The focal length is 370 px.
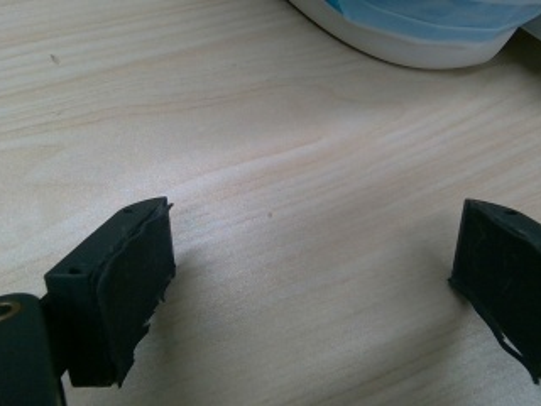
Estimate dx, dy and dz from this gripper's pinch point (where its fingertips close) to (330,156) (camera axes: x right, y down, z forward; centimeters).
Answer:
(0.6, -2.3, 0.9)

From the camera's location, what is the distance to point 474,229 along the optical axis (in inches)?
3.25

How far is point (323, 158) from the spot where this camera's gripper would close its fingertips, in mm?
24

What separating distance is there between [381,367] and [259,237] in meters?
0.048

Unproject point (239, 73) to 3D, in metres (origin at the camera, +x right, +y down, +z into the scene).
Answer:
(-0.012, -0.049, 0.140)

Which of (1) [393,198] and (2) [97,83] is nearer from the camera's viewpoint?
(1) [393,198]

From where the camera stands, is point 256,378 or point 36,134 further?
point 36,134

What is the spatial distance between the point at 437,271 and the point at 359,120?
57 millimetres

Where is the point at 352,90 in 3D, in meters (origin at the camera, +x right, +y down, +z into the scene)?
(0.031, -0.042, 0.135)

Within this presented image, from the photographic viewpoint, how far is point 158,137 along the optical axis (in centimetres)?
12.6

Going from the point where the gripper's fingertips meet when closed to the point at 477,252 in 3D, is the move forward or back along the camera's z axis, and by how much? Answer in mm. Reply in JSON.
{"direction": "back", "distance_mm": 31}

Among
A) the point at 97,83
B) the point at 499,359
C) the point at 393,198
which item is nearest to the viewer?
the point at 499,359

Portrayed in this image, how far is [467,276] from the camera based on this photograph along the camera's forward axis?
3.38 inches

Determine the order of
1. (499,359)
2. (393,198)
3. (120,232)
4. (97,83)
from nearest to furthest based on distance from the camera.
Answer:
(120,232) < (499,359) < (393,198) < (97,83)

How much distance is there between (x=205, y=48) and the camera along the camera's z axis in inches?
5.78

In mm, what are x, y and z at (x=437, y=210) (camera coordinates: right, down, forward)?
(52, 2, 112)

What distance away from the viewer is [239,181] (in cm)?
11.8

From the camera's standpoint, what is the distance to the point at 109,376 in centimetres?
6.3

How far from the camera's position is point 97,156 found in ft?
0.403

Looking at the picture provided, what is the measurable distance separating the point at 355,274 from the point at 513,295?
0.040 m

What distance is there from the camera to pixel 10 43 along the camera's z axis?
0.149m

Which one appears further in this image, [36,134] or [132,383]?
[36,134]

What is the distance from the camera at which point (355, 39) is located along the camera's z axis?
0.137 metres

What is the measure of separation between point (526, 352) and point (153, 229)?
78 millimetres

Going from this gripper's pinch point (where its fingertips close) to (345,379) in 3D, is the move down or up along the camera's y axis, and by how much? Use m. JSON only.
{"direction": "down", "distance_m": 0.036}

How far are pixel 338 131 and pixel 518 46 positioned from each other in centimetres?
8.9

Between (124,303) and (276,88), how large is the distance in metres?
0.097
